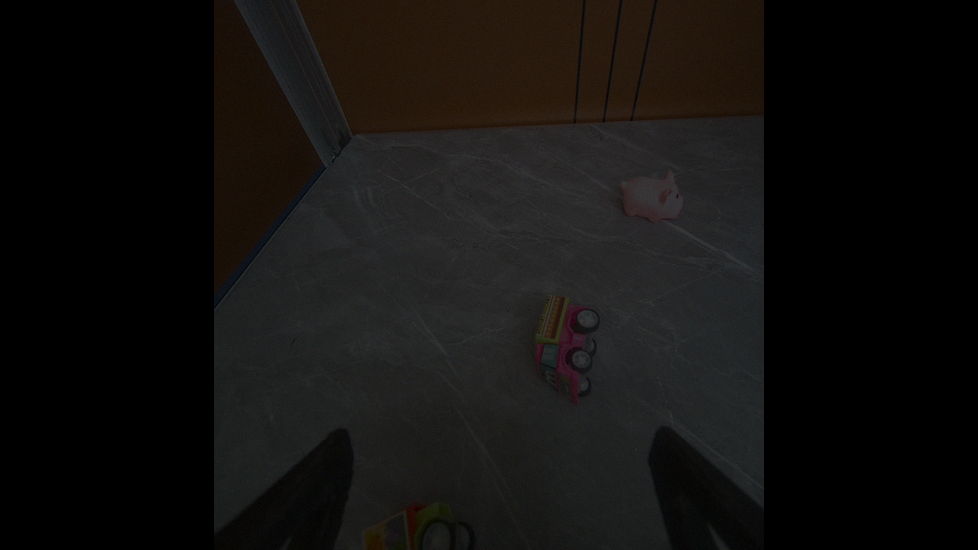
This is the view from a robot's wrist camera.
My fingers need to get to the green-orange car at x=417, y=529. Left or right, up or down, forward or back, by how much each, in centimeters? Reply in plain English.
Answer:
I'd say 3.1 cm to the left, 4.7 cm down and 0.2 cm forward.
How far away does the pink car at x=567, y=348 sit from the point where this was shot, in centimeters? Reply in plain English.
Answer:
Estimated at 16.0 cm.
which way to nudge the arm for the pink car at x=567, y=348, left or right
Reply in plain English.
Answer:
For the pink car at x=567, y=348, it's right.
